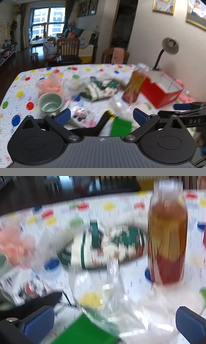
<question>Is it more than 20 cm from the camera to the spot at (43,322)? Yes or no?</question>
<answer>no</answer>
<question>What's the camera depth reading for the spot at (109,221) (cm)? Answer in a sentence.</question>
<answer>It's roughly 55.6 cm from the lens.</answer>
<question>please estimate depth for the bottle at (167,235)
I need it in cm. Answer in a sentence.</question>
<answer>That's 29.6 cm.</answer>
<question>Distance of the bottle at (167,235) relative to the spot at (113,189) (cm)? Tell me briefly.</question>
<answer>Somewhere around 136.8 cm.</answer>
<question>How far off is the spot at (26,255) from whoever took this picture (cm)? Answer in a sentence.</question>
<answer>The depth is 45.4 cm.</answer>
<question>Please determine how far apart the spot at (200,224) and the spot at (109,221) are. I need it in cm. Tell me briefly.</question>
<answer>Roughly 24.4 cm in a straight line.</answer>
